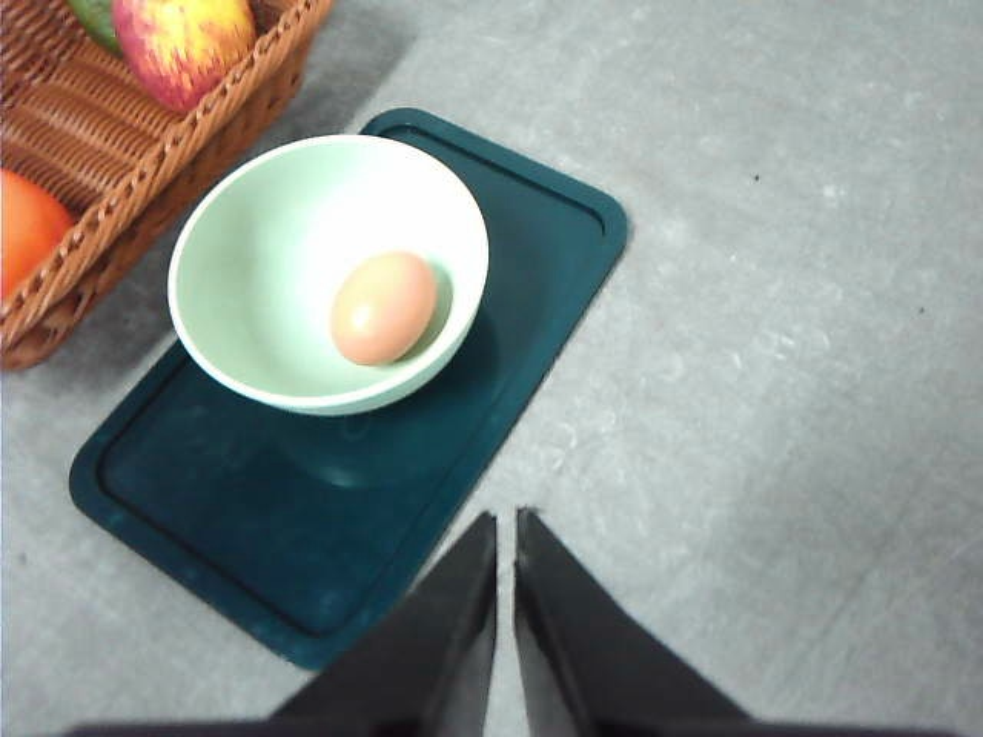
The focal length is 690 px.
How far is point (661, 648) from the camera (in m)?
0.080
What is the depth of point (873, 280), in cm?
35.2
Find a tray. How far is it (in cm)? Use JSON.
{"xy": [298, 521], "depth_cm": 30.7}
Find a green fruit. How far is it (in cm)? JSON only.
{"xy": [100, 31], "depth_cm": 38.4}
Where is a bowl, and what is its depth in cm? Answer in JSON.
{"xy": [268, 249], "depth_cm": 33.4}
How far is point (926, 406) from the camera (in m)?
0.323
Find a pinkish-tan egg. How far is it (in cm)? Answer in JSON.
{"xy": [387, 298], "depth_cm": 30.3}
